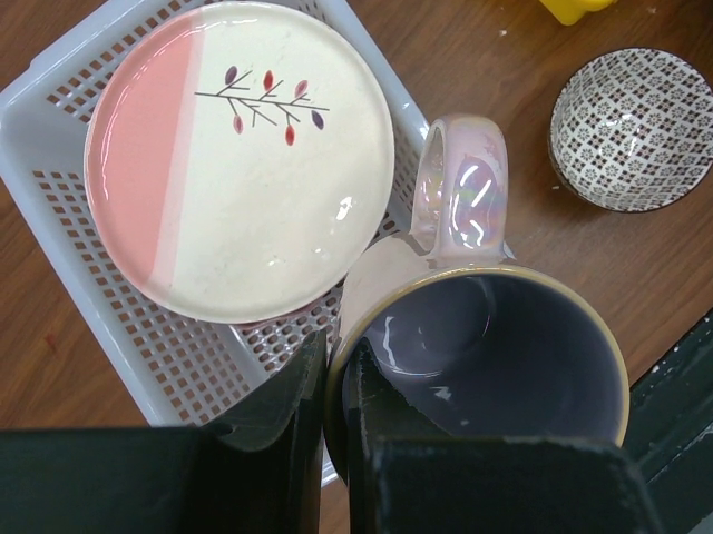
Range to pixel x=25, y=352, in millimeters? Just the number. 419
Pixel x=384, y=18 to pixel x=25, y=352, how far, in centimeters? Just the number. 46.3
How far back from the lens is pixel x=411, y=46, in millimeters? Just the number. 376
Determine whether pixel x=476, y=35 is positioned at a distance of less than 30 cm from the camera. no
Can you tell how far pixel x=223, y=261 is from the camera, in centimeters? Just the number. 28.4
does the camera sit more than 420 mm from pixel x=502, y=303 no
